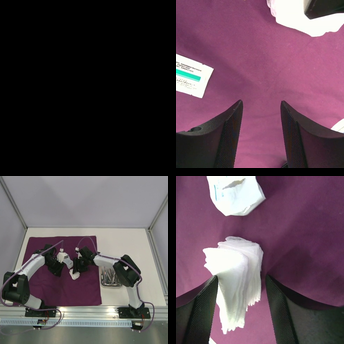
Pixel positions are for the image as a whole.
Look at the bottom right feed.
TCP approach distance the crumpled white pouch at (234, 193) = 1.1 in
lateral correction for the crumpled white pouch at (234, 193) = left: 0.2 in
